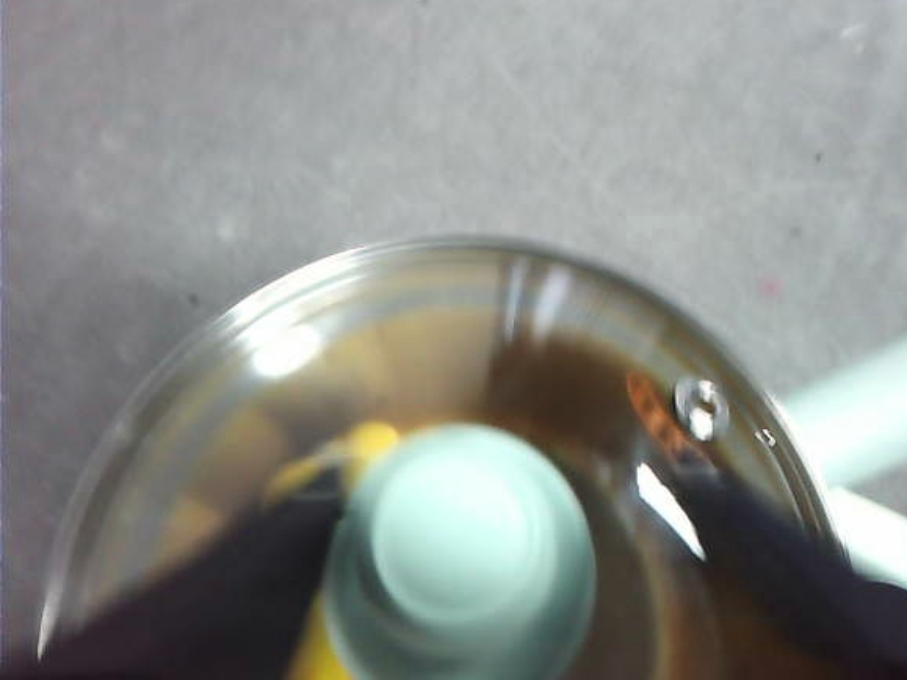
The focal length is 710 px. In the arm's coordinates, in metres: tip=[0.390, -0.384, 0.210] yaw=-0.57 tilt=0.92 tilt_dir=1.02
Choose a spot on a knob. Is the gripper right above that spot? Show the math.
Knob: at (462, 547)
Spot straight below the gripper: (518, 475)
Gap right in the picture ≈ -0.008 m
Gap up in the picture ≈ -0.015 m
Picture right, in the arm's axes = (cos(yaw), sin(yaw)) = (cos(-0.57), sin(-0.57)) = (0.842, -0.540)
Picture up, in the arm's axes = (-sin(yaw), cos(yaw)) = (0.540, 0.842)
Move = gap right × picture right + gap up × picture up = -0.008 × (0.842, -0.540) + (-0.015) × (0.540, 0.842) = (-0.015, -0.008) m
Goal = tip + move = (0.390, -0.384) + (-0.015, -0.008) = (0.375, -0.392) m
Distance to move = √((-0.015)² + (-0.008)²) = 0.017 m
Lined up (within 0.02 m)? 0.017 < 0.02, so yes
